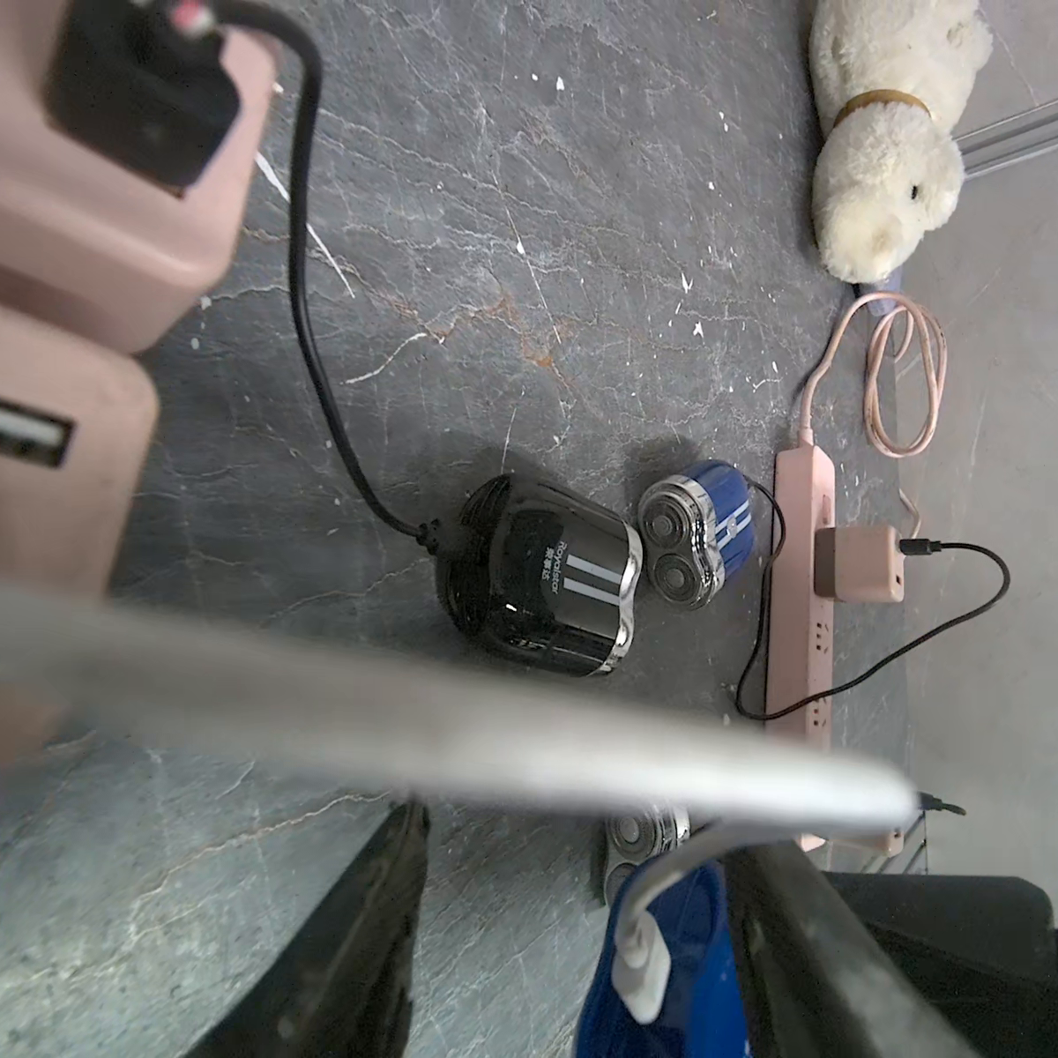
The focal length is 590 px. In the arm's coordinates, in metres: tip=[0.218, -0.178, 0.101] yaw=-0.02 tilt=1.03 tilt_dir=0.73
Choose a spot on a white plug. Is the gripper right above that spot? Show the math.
White plug: pixel (638, 972)
Spot straight below the gripper: (307, 755)
Error right in the picture: about 0.010 m
Error up in the picture: about -0.021 m
Picture right, in the arm's axes = (cos(yaw), sin(yaw)) = (cos(-0.02), sin(-0.02)) = (1.000, -0.020)
Picture up, in the arm's axes = (-sin(yaw), cos(yaw)) = (0.020, 1.000)
Move = error right * picture right + error up * picture up = 0.010 * (1.000, -0.020) + (-0.021) * (0.020, 1.000) = (0.010, -0.021) m
Target = tip + move = (0.218, -0.178) + (0.010, -0.021) = (0.228, -0.199) m
Distance to move = sqrt(0.010^2 + (-0.021)^2) = 0.023 m
Lined up (within 0.02 m)? 0.023 >= 0.02, so no
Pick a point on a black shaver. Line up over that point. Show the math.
Black shaver: pixel (540, 577)
Spot straight below the gripper: (307, 755)
Error right in the picture: about 0.050 m
Error up in the picture: about 0.042 m
Picture right, in the arm's axes = (cos(yaw), sin(yaw)) = (cos(-0.02), sin(-0.02)) = (1.000, -0.020)
Picture up, in the arm's axes = (-sin(yaw), cos(yaw)) = (0.020, 1.000)
Move = error right * picture right + error up * picture up = 0.050 * (1.000, -0.020) + 0.042 * (0.020, 1.000) = (0.051, 0.041) m
Target = tip + move = (0.218, -0.178) + (0.051, 0.041) = (0.269, -0.137) m
Distance to move = sqrt(0.051^2 + 0.041^2) = 0.065 m
Lined up to begin with (within 0.02 m)? 0.065 >= 0.02, so no
